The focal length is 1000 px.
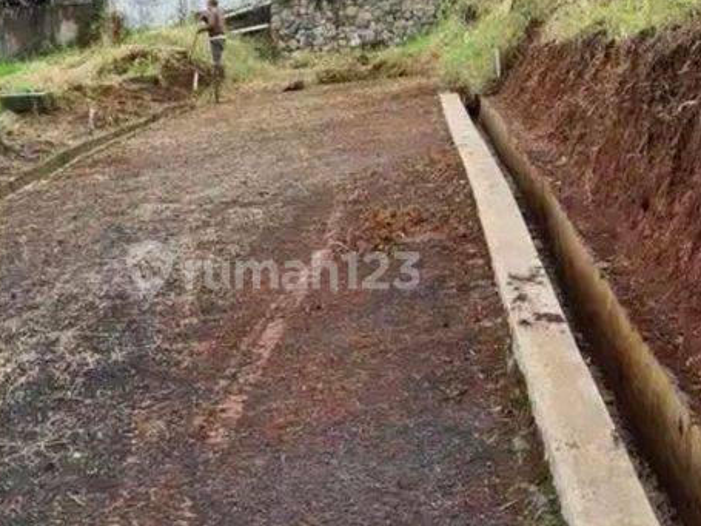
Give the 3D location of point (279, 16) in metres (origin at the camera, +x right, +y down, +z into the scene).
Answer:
(-1.41, -4.91, 19.86)

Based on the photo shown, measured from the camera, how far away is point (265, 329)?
13.6ft

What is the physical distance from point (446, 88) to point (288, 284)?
6.74 metres

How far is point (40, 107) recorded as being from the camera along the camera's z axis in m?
10.9

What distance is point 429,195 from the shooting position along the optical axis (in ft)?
19.6

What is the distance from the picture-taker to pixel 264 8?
66.1ft

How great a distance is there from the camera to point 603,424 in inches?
110

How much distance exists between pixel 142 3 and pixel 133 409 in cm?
2002

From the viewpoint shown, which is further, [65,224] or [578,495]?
[65,224]

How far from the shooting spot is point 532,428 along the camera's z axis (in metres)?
3.03

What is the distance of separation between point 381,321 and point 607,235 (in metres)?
1.03

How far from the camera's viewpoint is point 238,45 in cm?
1814

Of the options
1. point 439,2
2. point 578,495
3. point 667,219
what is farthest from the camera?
point 439,2

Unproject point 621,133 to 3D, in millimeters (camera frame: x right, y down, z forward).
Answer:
(1211, -580, 4585)

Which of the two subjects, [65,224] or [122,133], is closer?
[65,224]

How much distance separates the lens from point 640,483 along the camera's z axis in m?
2.54

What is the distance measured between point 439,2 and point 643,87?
15.7m

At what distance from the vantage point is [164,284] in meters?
4.85

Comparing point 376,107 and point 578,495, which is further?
point 376,107

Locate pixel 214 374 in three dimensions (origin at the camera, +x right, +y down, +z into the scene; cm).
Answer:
(-51, 42, 372)

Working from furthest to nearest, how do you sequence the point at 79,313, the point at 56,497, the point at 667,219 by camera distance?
the point at 79,313 → the point at 667,219 → the point at 56,497

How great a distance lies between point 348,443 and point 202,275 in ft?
6.67

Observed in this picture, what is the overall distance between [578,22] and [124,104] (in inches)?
296
